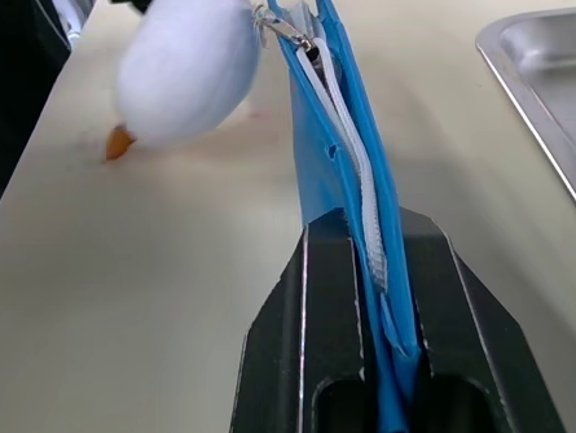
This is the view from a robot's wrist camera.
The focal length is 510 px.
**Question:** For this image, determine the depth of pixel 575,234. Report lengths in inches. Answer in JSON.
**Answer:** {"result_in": 6.7}

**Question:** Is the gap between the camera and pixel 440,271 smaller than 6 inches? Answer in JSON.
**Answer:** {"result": true}

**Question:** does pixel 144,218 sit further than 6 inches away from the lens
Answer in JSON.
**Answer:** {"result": true}

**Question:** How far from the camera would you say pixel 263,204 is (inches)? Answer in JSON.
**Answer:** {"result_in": 8.2}

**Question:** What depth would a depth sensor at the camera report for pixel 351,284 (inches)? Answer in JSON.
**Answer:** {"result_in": 2.6}

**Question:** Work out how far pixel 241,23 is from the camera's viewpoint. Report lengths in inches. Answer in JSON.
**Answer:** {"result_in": 7.4}

